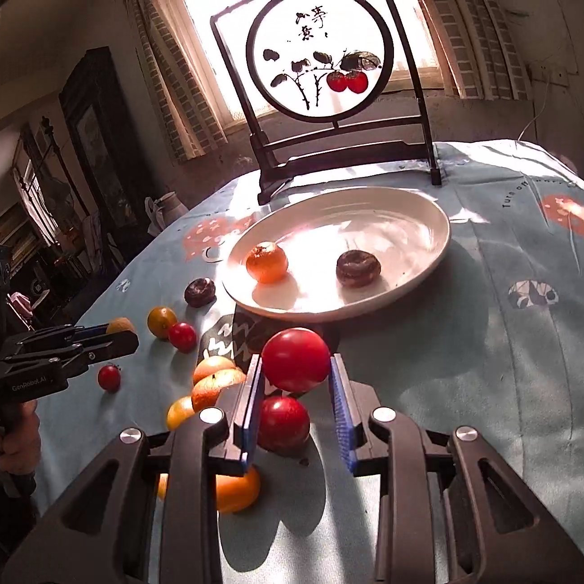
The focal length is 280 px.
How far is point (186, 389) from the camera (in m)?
0.235
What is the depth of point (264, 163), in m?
0.548
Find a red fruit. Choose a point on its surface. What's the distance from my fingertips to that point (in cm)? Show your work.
Where the fingertips would meet: at (301, 369), depth ≈ 12.9 cm
Red fruit: at (295, 365), depth ≈ 10.9 cm
Ahead = object depth − fingertip depth = 10.9 − 12.9 = -2.0 cm
Right of the fingertips ≈ -0.3 cm
Down from the fingertips ≈ -0.7 cm
Total distance = √(ahead² + right² + down²) = √((-2.0)² + (-0.3)² + (-0.7)²) = 2.1 cm
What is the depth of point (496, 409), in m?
0.131
